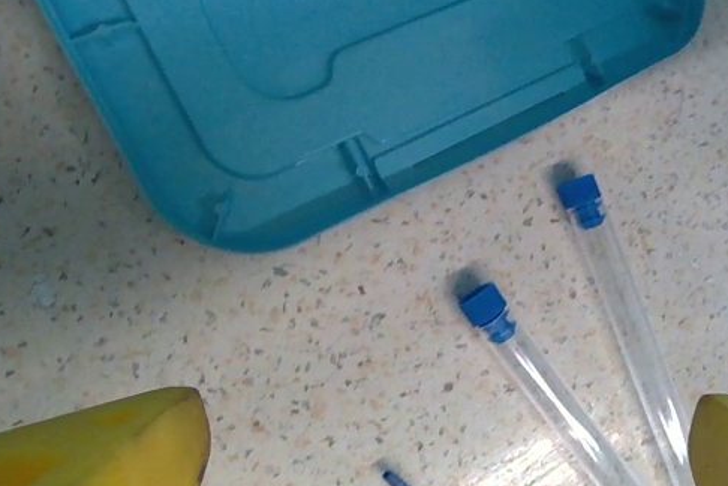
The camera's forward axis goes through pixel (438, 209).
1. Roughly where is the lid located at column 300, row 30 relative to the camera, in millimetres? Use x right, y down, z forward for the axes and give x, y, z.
-50, -65, 211
